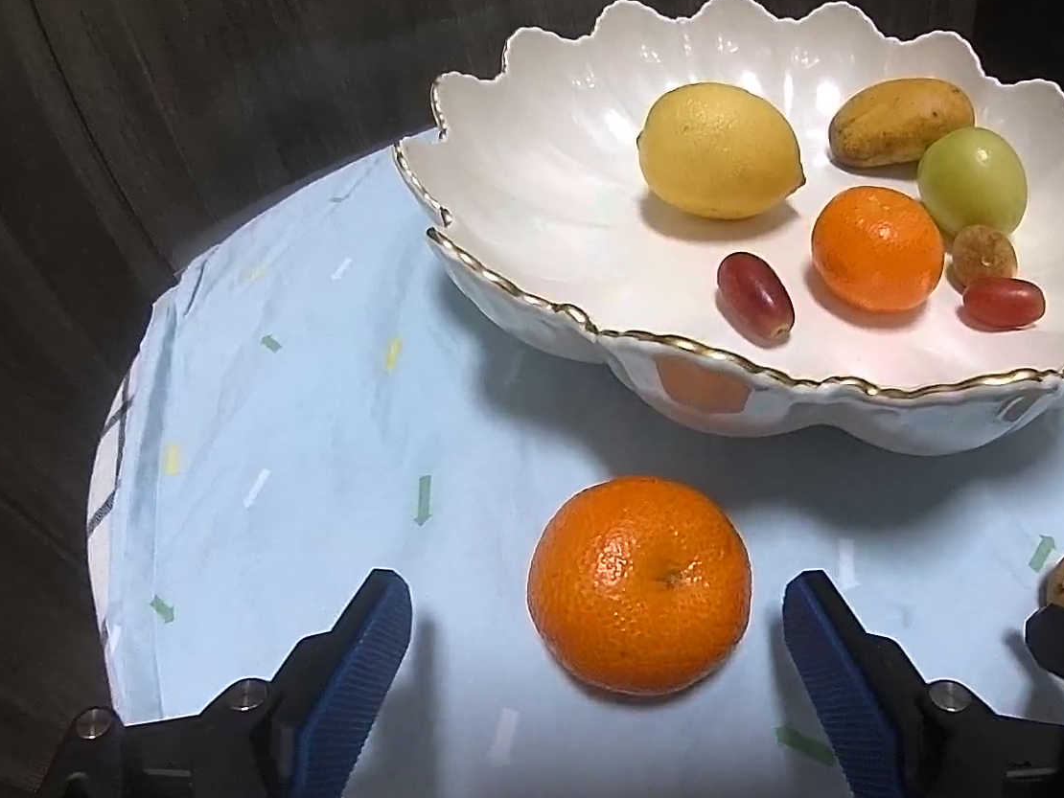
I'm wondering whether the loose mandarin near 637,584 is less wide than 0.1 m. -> Yes.
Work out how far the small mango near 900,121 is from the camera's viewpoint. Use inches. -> 8.4 in.
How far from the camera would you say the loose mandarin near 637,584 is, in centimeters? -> 10.8 cm.
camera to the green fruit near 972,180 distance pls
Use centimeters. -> 17.6 cm.
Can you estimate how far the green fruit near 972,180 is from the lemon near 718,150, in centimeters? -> 10.1 cm.
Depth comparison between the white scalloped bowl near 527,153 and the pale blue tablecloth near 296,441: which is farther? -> The white scalloped bowl.
